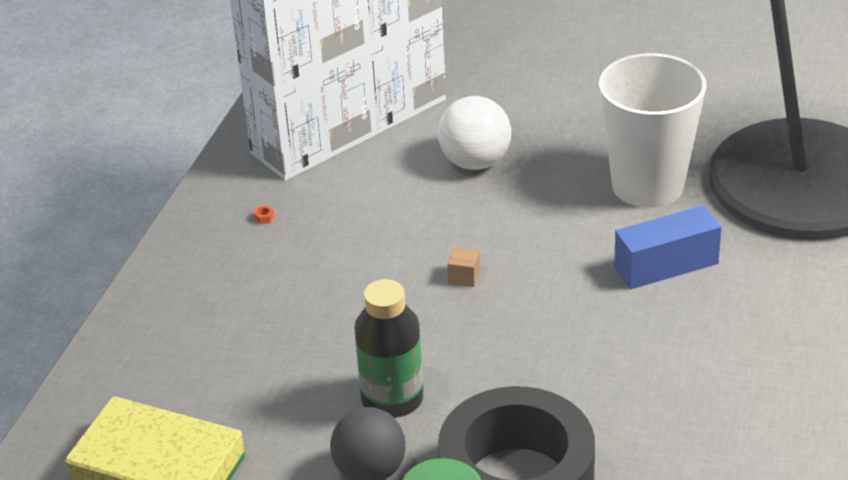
The distance between the lens and pixel (836, 182) is 155 cm.
Measured in 3D, the distance from pixel (361, 114) to the cup @ (650, 137) is 29 cm.
The distance from the camera to the nut @ (264, 214) is 158 cm.
The camera sees pixel (361, 114) at a depth of 164 cm.
Looking through the camera, the cup @ (650, 137) is about 150 cm away.
Measured in 3D, the distance from pixel (233, 57) to the nut @ (264, 214) is 139 cm.
In this photo, of the ball @ (367, 444) and pixel (233, 57), the more distant one is pixel (233, 57).
